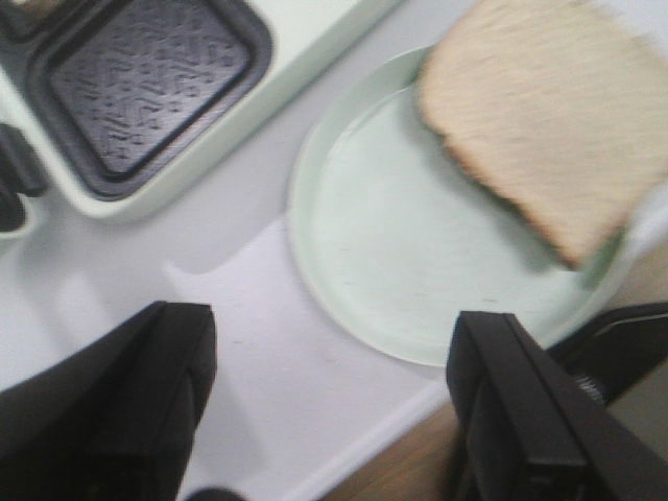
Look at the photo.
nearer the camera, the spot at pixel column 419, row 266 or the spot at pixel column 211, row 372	the spot at pixel column 211, row 372
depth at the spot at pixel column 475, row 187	29.7 cm
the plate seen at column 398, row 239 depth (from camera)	30.1 cm
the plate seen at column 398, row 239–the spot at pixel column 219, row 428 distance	15.5 cm
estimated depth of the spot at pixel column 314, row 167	30.9 cm
